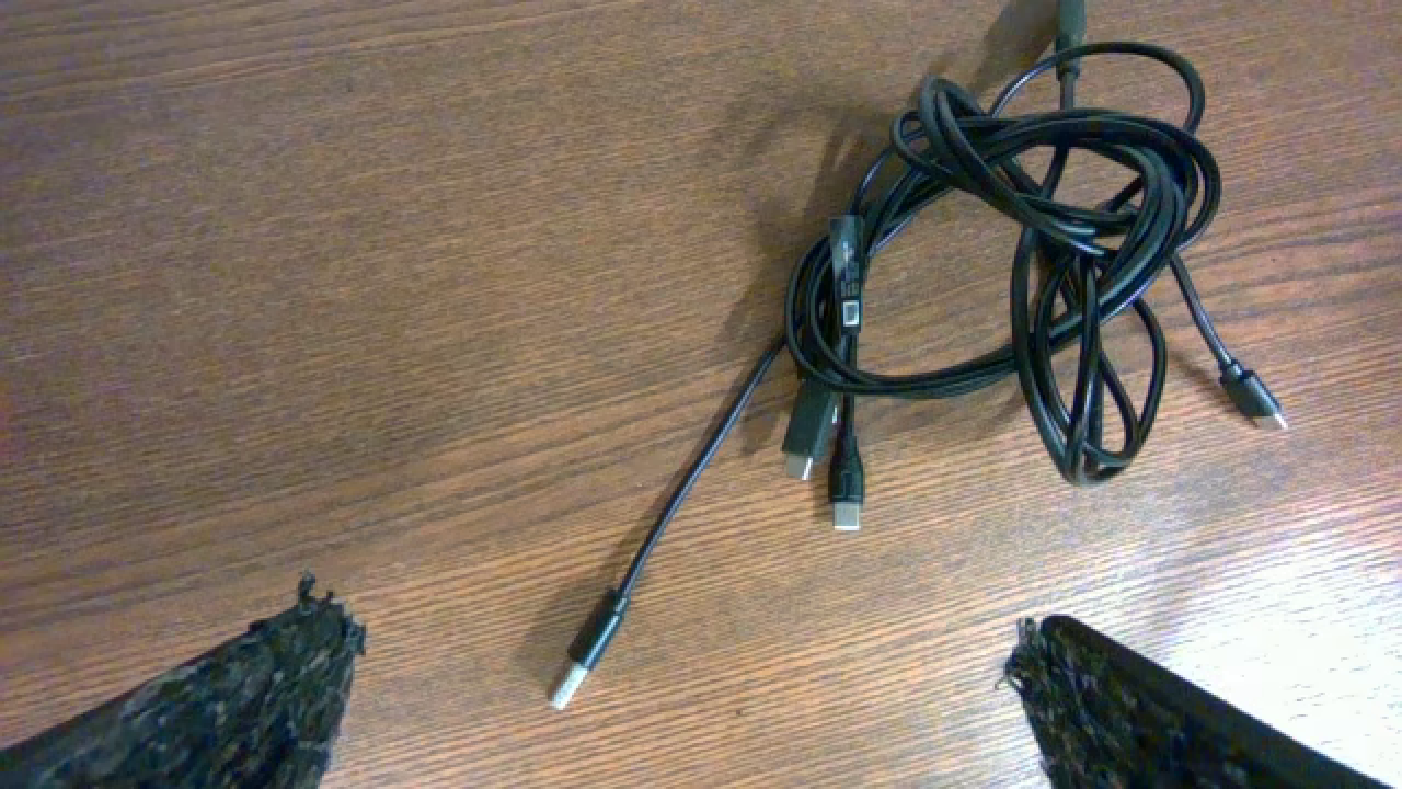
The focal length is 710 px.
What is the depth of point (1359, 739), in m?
0.21
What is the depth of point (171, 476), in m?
0.21
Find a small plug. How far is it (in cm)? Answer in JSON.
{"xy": [1249, 393], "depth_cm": 22.7}
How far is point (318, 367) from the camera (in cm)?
22.2
